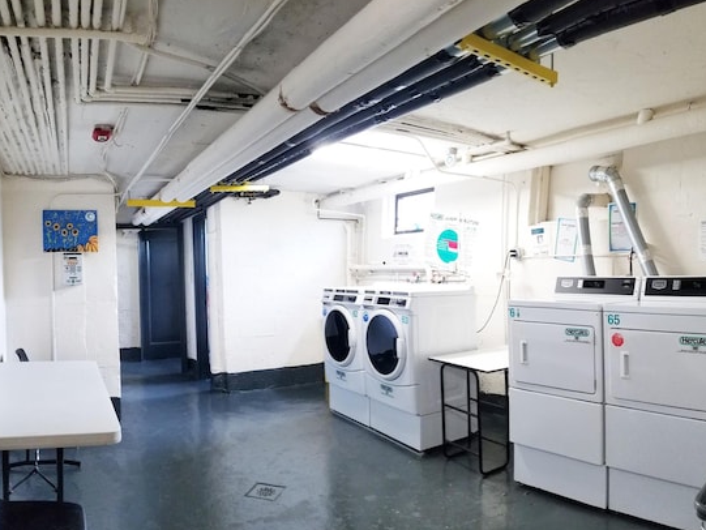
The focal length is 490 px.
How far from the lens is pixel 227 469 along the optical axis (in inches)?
140

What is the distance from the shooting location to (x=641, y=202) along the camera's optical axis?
3.49 meters

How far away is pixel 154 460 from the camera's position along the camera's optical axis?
3768 mm

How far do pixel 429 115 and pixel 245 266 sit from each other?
3.36 m

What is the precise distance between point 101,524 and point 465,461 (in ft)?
8.00

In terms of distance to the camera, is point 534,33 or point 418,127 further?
point 418,127

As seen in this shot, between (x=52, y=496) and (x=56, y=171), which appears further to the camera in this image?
(x=56, y=171)

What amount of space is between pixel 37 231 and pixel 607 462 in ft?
16.4

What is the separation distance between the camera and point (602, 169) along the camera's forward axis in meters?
3.46

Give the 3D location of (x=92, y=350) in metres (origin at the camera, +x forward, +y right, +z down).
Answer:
(4.74, -2.54, 0.83)

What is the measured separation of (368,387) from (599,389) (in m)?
1.96

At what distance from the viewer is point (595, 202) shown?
11.9 feet

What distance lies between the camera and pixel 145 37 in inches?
73.8

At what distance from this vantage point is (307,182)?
5.43 metres

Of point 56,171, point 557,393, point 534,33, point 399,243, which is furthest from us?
point 399,243

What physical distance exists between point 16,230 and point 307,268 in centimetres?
306

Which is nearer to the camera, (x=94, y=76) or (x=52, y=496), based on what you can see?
(x=94, y=76)

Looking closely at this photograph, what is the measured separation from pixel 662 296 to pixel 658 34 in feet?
4.93

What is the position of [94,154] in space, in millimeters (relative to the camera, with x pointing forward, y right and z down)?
(3934, -2071, -883)

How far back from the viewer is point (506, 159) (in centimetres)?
376

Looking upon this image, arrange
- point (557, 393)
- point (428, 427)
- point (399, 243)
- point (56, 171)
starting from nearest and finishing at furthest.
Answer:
point (557, 393) → point (428, 427) → point (56, 171) → point (399, 243)

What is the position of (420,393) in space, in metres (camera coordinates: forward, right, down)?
(3.73, 0.53, 0.99)

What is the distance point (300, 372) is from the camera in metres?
6.11
